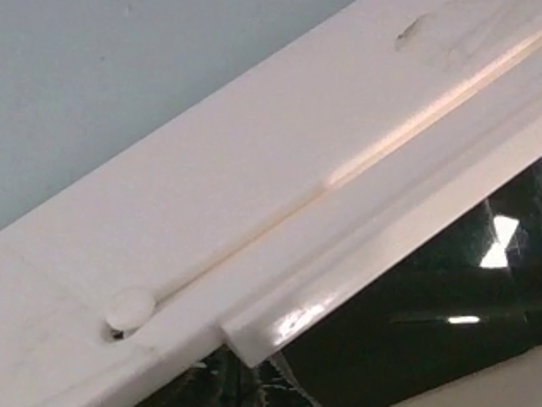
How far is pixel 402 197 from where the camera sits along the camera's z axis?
97 millimetres

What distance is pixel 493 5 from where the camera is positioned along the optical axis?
0.122 m

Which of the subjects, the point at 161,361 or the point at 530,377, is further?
the point at 530,377

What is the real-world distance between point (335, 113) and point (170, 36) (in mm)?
35

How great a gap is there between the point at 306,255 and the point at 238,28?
58 millimetres

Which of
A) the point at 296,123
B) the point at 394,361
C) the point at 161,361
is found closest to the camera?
the point at 161,361

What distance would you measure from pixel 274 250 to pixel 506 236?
80mm

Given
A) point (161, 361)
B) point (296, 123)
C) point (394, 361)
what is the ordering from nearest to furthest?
point (161, 361)
point (296, 123)
point (394, 361)

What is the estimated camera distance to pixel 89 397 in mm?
90

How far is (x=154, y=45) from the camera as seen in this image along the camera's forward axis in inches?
5.13

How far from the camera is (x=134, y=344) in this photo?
0.094 m

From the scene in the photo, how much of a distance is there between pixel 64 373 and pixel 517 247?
10.6 cm

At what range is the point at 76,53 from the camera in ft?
0.408

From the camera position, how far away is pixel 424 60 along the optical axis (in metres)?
0.117

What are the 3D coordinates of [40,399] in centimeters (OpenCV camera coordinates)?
(-3.0, 2.5, 9.3)

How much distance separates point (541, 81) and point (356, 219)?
33mm

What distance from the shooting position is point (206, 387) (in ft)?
0.338

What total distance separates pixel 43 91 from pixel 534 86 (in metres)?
0.077

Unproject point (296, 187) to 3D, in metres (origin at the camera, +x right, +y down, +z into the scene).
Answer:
(0.003, -0.002, 0.105)

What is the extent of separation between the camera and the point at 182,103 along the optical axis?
0.137 metres

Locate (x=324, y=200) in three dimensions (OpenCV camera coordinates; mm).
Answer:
(7, 0, 103)

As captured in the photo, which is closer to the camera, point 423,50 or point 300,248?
point 300,248

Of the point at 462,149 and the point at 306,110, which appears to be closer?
the point at 462,149
